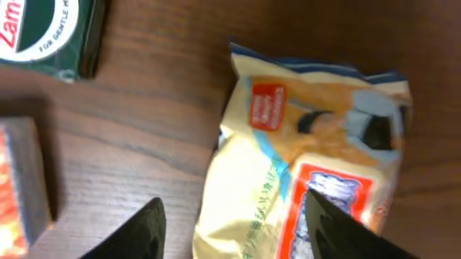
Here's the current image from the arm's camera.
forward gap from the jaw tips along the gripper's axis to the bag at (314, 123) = 43 mm
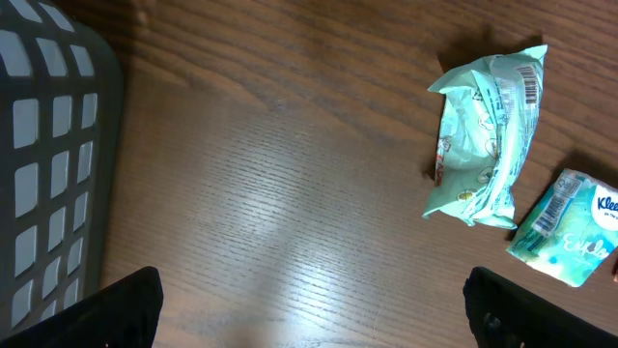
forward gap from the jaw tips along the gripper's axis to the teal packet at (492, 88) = 115 mm
